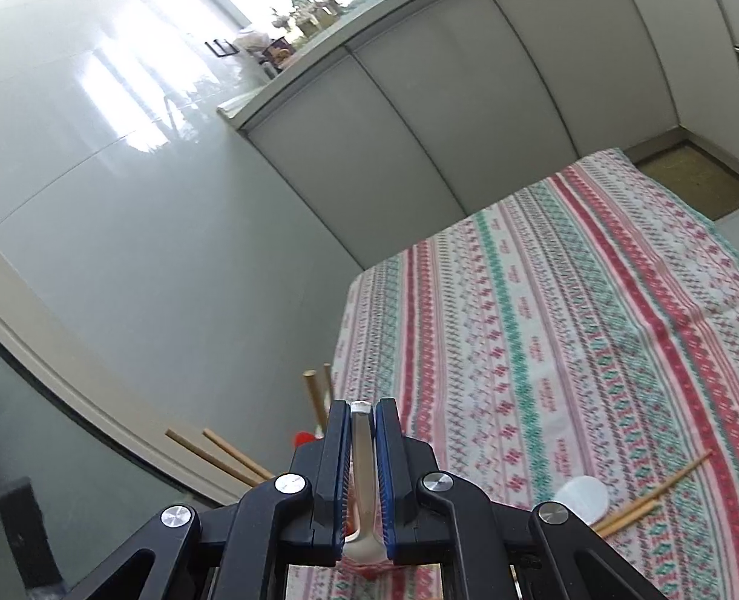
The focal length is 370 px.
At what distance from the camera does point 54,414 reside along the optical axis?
0.285m

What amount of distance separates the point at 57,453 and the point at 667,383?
0.621 metres

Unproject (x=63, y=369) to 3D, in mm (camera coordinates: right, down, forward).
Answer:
(-339, 73, 306)

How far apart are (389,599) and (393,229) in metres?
1.050

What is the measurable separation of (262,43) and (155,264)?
3.981 feet

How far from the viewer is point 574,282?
0.425m

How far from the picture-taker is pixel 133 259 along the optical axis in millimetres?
576

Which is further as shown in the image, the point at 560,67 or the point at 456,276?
the point at 560,67

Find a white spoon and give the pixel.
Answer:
(361, 472)

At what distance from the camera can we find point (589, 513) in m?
0.235

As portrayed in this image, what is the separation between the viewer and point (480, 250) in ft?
1.962

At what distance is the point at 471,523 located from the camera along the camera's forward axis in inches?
2.36

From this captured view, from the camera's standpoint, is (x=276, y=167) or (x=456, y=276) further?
(x=276, y=167)

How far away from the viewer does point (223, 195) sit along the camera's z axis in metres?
0.850

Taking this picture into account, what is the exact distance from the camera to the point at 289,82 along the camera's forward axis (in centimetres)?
89.4

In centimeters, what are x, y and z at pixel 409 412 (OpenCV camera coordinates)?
(5.0, 14.0, 45.2)

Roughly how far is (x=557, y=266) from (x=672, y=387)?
24.4 cm

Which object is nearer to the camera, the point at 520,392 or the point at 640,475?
the point at 640,475
